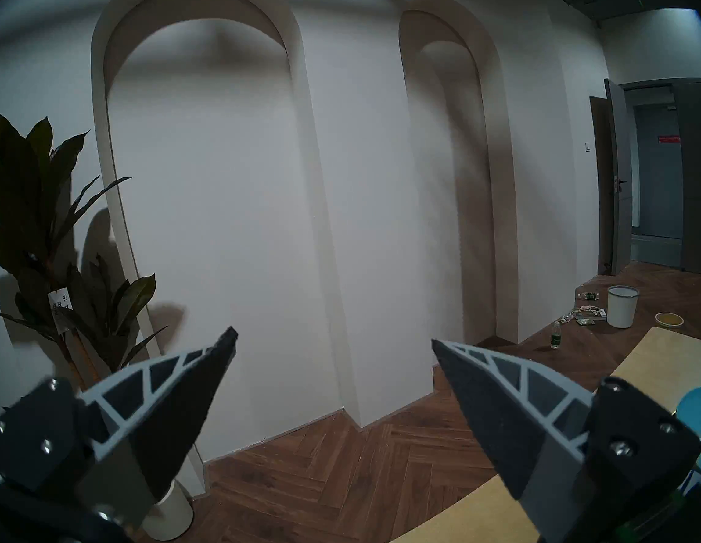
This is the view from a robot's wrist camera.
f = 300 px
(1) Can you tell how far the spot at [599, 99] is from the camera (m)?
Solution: about 2.65 m
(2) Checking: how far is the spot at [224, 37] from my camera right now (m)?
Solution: about 1.11 m
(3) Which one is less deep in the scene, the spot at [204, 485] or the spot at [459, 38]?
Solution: the spot at [204, 485]
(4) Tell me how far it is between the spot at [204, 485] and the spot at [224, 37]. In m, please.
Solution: about 2.01 m
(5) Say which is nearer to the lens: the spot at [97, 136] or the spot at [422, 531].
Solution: the spot at [422, 531]
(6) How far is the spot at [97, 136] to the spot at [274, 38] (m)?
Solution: about 0.88 m
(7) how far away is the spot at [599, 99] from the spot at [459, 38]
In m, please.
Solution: about 2.26 m
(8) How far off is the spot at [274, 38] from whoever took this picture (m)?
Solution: about 1.20 m
